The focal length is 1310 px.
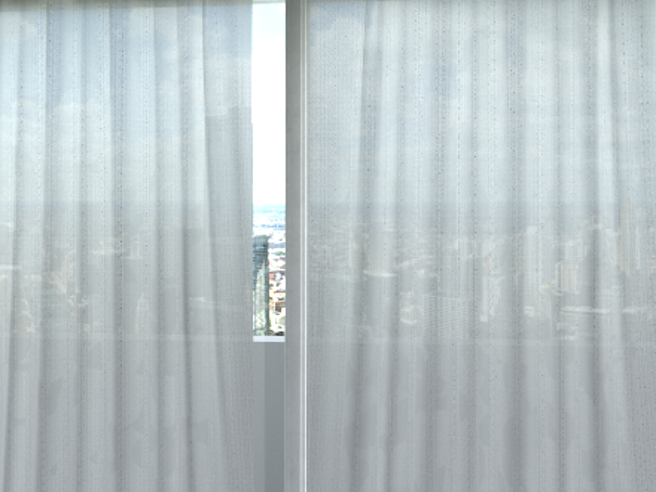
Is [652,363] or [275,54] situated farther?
[275,54]

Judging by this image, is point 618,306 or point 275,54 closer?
point 618,306

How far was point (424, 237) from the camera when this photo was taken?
421 cm

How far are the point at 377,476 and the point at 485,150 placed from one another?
1.10 meters

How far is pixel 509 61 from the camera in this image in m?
4.13

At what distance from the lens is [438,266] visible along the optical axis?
415 cm

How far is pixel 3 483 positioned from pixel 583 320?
2.00 meters

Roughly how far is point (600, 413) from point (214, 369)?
124cm

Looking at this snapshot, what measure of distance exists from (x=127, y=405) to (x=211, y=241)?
0.61 meters

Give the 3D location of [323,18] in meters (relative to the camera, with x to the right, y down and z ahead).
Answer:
(-0.02, -0.73, 4.23)

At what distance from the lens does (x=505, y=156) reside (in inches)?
164

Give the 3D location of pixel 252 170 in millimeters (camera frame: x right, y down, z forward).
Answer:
(-251, -250, 4314)

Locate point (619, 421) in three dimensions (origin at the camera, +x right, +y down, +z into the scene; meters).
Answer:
(0.90, 0.54, 4.15)

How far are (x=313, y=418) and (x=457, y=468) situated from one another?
483mm

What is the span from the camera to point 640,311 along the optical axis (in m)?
4.14

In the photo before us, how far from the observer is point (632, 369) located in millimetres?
4120

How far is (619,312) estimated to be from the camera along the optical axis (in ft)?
13.5

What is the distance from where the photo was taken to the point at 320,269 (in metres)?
4.23

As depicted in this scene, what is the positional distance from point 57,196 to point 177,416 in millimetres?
840

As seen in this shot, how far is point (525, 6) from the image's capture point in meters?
4.13
